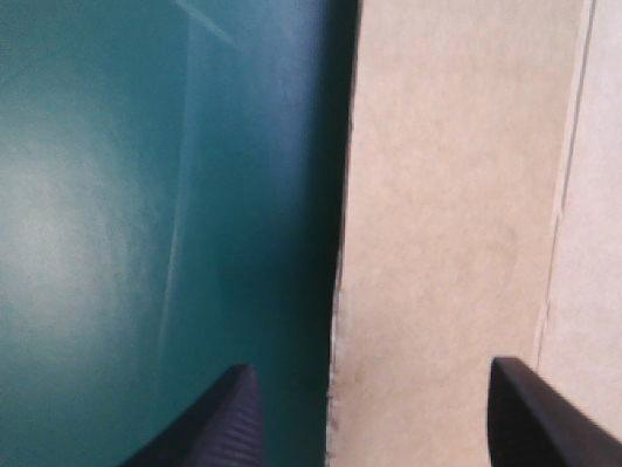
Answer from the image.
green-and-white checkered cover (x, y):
no green-and-white checkered cover in this image
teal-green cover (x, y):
<105, 211>
